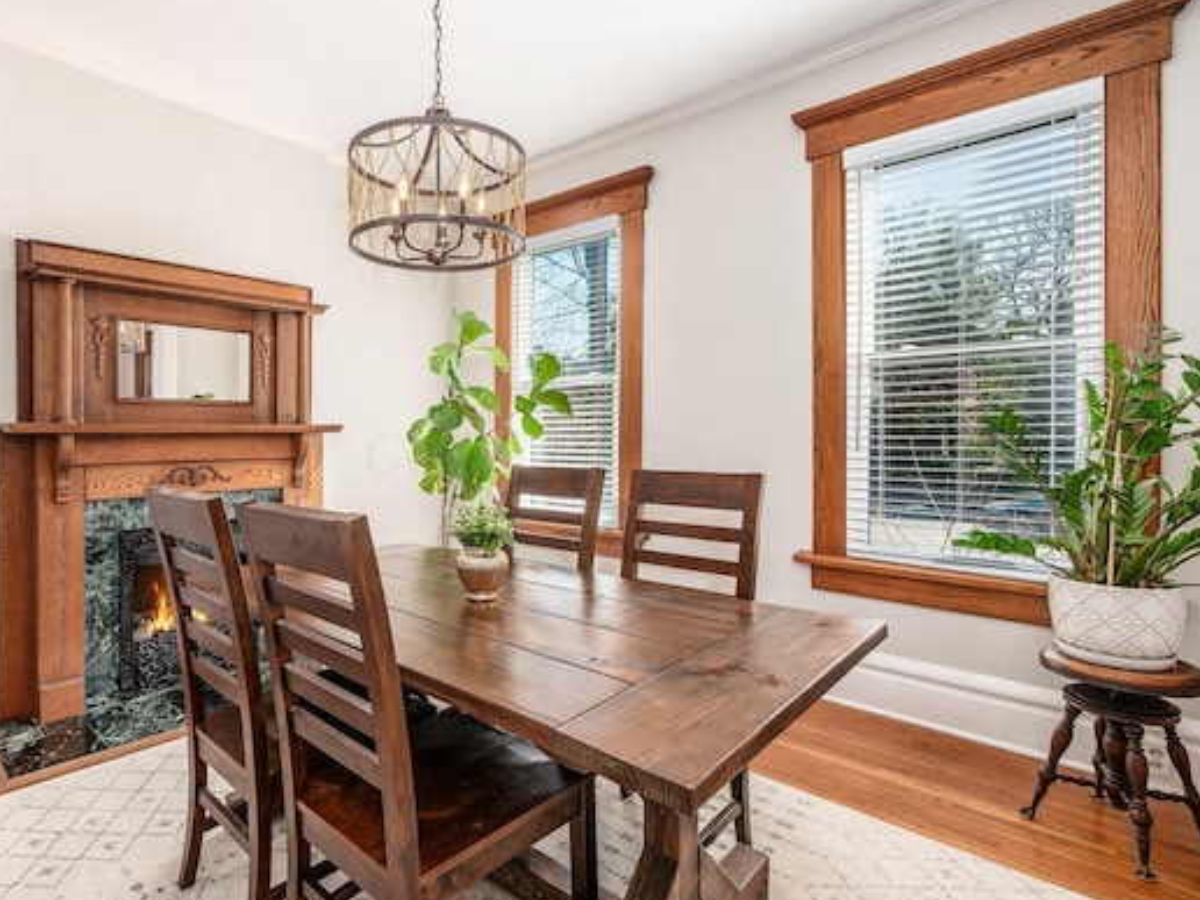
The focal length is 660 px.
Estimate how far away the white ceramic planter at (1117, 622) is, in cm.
188.6
